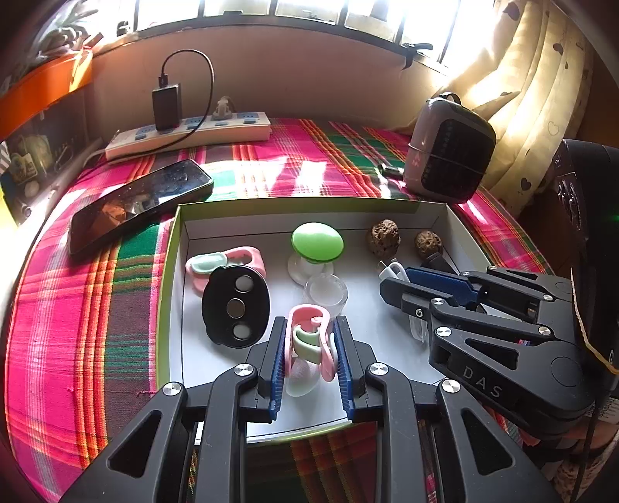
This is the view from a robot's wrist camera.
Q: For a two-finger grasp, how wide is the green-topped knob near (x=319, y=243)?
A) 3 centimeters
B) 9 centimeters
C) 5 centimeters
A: A) 3 centimeters
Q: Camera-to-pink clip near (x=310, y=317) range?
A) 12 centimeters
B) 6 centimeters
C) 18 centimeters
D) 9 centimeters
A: A) 12 centimeters
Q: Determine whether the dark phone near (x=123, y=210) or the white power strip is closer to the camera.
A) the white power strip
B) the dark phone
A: B) the dark phone
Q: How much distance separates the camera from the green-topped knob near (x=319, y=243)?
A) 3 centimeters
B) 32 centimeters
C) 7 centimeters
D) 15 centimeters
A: D) 15 centimeters
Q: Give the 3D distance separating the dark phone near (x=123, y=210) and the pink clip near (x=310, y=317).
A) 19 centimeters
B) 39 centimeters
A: A) 19 centimeters
